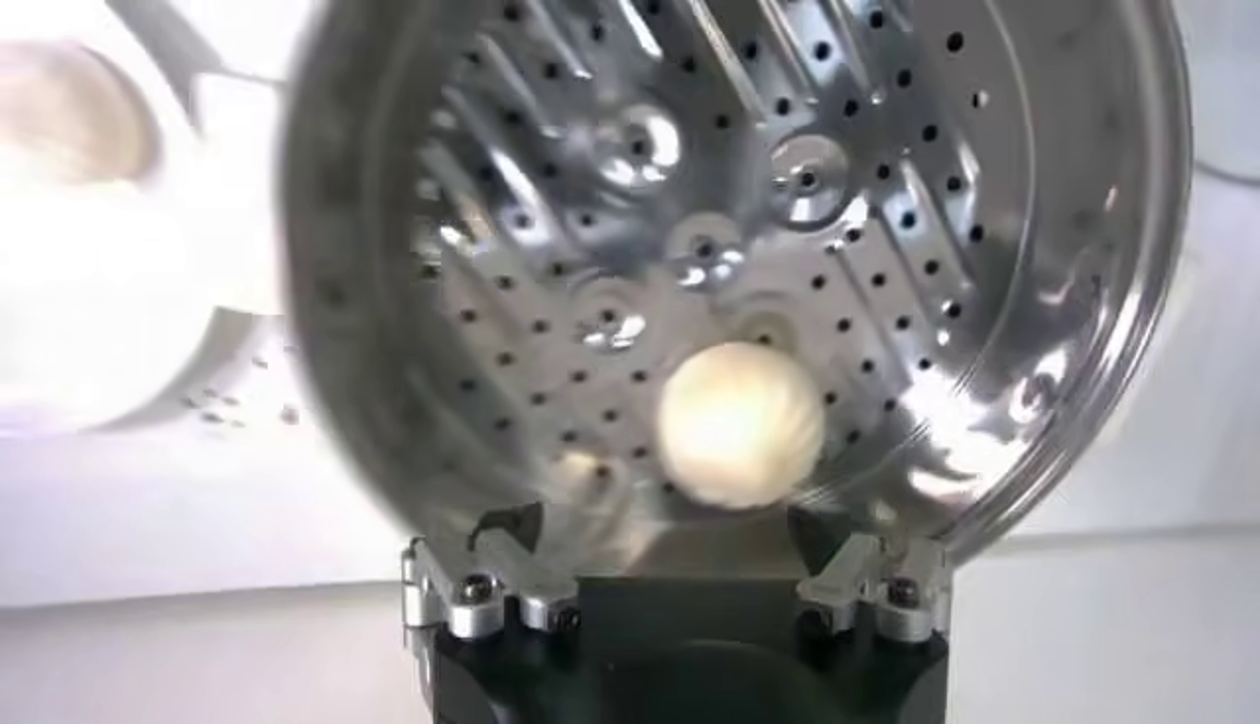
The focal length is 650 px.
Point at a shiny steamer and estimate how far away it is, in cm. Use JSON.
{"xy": [1026, 237], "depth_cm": 27.7}
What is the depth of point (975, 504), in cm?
25.1
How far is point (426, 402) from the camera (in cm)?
30.0
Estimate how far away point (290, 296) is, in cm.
21.3
